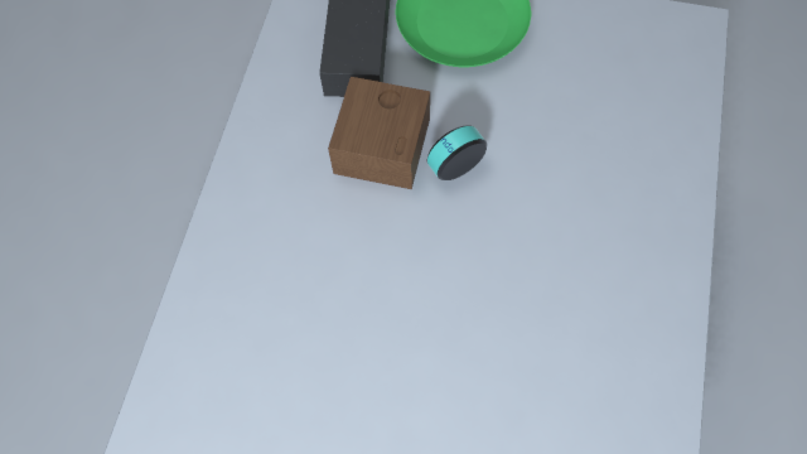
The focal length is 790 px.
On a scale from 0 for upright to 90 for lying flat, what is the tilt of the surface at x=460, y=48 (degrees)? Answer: 90 degrees.
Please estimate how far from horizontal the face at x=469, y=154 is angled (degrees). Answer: 90 degrees.
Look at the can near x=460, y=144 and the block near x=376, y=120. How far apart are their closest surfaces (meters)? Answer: 0.016 meters.
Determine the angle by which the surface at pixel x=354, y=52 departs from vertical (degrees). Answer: 90 degrees.
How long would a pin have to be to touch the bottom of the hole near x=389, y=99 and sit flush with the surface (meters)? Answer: 0.007 meters.
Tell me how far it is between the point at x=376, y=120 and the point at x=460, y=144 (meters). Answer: 0.126 meters.
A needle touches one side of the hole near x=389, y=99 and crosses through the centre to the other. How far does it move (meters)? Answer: 0.033 meters.
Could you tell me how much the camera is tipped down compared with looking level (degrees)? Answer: 65 degrees.
